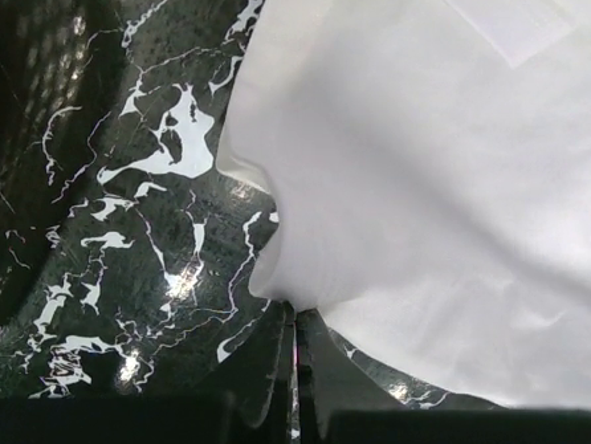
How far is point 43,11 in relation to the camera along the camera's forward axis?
0.575ft

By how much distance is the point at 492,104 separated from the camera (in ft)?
0.636

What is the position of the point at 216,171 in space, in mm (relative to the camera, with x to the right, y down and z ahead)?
(-32, -21, 214)

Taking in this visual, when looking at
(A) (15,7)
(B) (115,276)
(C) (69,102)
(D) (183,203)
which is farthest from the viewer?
(B) (115,276)

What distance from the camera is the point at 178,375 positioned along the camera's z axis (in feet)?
0.974

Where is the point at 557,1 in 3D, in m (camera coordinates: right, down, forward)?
(0.088, -0.074, 0.173)

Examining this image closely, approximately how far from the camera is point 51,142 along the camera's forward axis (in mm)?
205

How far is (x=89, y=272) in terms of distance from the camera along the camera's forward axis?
0.247 meters

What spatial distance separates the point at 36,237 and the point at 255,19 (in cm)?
13.9

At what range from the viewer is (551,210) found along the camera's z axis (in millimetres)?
224

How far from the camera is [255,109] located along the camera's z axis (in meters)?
0.196

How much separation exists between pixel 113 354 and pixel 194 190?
4.83 inches

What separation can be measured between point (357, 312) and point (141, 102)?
13.8 cm

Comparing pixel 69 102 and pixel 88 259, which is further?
pixel 88 259

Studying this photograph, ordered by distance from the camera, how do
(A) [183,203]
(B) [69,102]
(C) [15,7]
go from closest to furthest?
(C) [15,7], (B) [69,102], (A) [183,203]

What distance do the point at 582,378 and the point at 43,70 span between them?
11.98 inches

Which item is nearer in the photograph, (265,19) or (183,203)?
(265,19)

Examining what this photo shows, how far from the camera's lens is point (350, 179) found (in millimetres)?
212

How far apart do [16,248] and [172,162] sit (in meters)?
0.090

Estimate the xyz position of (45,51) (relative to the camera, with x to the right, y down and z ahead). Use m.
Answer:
(-0.087, -0.060, 0.183)

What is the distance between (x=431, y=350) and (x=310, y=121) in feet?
0.473

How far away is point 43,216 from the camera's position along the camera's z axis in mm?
226

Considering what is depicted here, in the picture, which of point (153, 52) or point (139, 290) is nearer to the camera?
point (153, 52)
